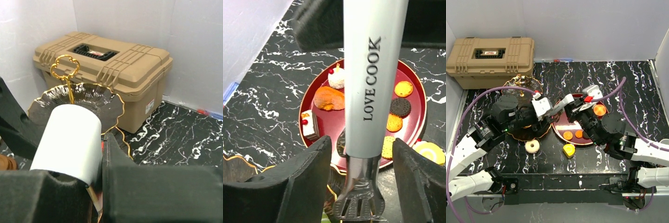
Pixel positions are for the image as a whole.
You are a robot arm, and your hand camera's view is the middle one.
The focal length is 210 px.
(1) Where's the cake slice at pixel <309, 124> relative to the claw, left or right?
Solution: left
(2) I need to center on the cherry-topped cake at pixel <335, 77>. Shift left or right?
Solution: left
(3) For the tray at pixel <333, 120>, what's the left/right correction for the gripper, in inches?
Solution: 2.9 left
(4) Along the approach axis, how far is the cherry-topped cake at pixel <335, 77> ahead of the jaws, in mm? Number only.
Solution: 321
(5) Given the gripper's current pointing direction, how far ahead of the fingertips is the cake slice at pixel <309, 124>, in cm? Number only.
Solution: 20.2
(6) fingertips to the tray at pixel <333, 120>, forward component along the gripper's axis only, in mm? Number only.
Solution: 229
